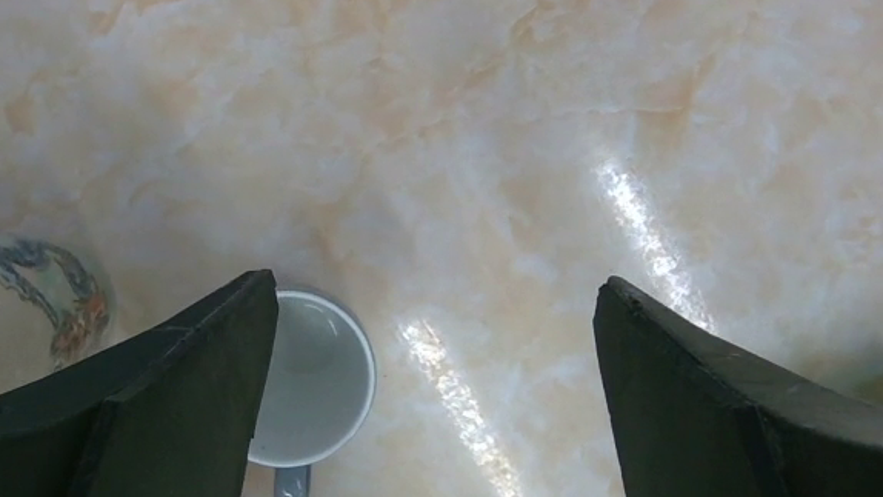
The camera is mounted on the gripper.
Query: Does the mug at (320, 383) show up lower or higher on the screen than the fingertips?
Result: Lower
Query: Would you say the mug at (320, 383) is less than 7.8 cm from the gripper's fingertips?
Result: No
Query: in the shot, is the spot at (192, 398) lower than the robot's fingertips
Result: Yes
